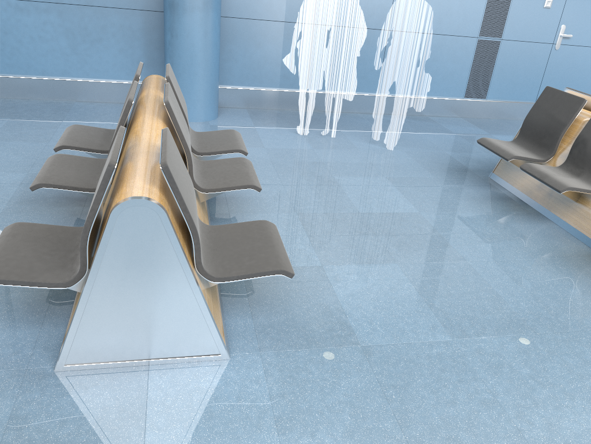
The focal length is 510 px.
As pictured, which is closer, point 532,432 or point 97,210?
point 97,210

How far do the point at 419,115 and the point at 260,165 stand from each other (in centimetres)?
316

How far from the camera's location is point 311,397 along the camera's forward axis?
2145 millimetres

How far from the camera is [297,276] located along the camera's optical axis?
298 centimetres

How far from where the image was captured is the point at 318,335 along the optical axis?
8.25ft

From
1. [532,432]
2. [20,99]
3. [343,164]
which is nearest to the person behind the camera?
[532,432]

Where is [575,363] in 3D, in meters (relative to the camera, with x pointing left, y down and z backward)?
(-1.37, 0.69, -2.51)

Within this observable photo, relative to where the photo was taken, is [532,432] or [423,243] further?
[423,243]

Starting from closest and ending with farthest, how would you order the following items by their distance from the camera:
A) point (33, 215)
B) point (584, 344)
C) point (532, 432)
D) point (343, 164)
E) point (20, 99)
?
point (532, 432) → point (584, 344) → point (33, 215) → point (343, 164) → point (20, 99)

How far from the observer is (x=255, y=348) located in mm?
2387

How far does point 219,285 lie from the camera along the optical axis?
282 centimetres

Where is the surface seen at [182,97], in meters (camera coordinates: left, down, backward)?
(0.83, -0.92, -3.77)

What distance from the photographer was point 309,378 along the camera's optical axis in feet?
7.37

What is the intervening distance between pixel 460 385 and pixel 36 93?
5.50 meters

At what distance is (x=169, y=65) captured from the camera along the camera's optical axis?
369 centimetres

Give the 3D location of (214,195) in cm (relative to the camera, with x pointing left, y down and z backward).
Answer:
(52, -17, -327)

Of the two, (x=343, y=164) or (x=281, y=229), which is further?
(x=343, y=164)

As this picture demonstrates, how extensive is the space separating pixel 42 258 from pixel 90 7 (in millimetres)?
4311

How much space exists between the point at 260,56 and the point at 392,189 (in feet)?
9.03

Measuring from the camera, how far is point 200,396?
209cm

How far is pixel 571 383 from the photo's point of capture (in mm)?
2381

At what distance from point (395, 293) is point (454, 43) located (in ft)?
15.6

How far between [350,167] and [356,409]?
2944 mm
